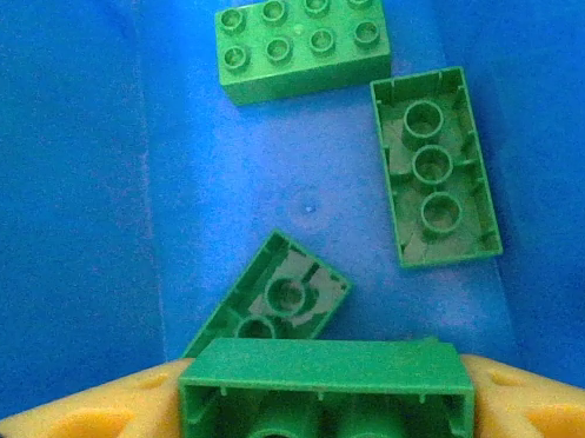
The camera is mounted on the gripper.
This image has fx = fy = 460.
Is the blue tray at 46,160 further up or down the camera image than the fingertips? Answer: The blue tray at 46,160 is further up in the camera image.
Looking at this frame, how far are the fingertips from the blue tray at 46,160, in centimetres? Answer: Measured from the fingertips, the blue tray at 46,160 is 10.3 cm away.
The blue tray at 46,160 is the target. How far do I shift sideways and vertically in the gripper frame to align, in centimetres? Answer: The in-plane displacement from the gripper axis to the blue tray at 46,160 amounts to 8.1 cm to the left and 2.6 cm up.
